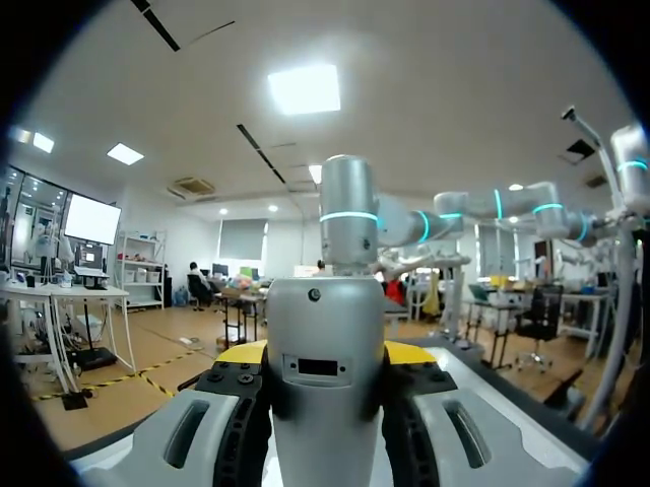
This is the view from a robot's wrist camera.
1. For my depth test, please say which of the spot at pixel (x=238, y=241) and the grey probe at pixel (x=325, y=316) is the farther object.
spot at pixel (x=238, y=241)
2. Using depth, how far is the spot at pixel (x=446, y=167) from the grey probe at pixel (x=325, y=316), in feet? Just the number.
11.6
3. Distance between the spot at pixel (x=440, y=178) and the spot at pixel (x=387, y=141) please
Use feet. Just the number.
4.5
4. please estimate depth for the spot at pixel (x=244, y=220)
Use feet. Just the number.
16.9
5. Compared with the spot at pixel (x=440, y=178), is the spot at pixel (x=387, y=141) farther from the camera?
No.
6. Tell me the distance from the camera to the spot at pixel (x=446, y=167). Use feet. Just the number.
9.2
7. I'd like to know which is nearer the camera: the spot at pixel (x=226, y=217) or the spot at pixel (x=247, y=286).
spot at pixel (x=247, y=286)
